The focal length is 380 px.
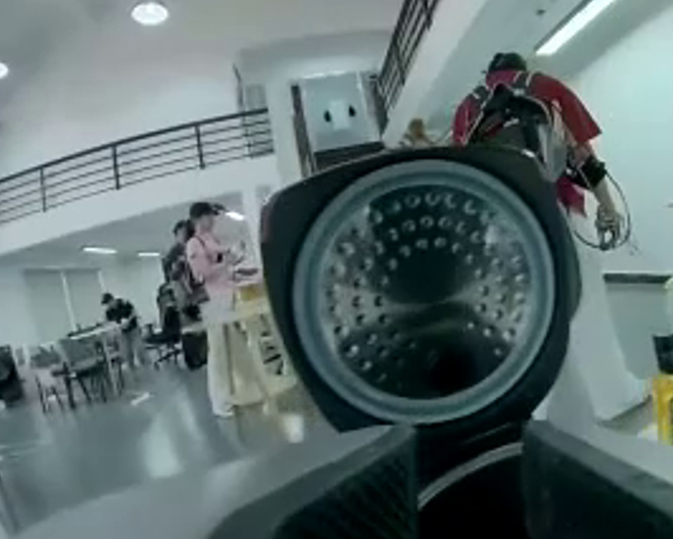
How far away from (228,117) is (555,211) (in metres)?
6.325

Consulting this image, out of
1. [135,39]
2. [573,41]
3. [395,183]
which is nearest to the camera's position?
[395,183]

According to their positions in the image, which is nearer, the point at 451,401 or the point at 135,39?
the point at 451,401

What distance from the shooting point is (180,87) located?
5.873 meters

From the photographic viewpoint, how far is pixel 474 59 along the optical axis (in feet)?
9.695

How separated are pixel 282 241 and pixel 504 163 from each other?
0.193 metres

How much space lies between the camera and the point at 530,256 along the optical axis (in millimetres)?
310

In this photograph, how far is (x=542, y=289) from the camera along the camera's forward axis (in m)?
0.313

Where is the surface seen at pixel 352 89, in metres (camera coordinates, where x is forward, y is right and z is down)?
(6.204, 0.161, -3.059)

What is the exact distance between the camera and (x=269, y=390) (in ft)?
8.002

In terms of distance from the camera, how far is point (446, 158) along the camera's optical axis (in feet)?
0.953

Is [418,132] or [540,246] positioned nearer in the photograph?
[540,246]

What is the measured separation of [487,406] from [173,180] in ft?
20.830

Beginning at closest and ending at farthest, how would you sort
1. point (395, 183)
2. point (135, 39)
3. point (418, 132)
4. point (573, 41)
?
point (395, 183), point (573, 41), point (418, 132), point (135, 39)

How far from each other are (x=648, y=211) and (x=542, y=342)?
3101mm

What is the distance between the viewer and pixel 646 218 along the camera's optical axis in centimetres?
238.1

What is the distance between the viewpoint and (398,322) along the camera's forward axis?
1.043ft

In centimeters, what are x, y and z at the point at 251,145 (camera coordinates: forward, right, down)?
(595.9, -137.2, -189.1)

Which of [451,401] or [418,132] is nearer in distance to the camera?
[451,401]

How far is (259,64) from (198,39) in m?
1.070

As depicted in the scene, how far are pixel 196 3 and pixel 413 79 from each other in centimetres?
423.4

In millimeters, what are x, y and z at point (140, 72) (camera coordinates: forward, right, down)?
(5712, -3286, -2995)

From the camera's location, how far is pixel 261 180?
592.3 cm
